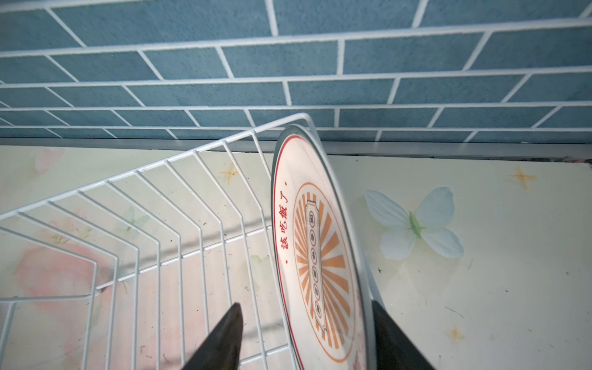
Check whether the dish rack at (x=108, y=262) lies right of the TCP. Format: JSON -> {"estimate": false}
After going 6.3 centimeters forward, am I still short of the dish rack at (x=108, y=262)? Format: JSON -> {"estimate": true}
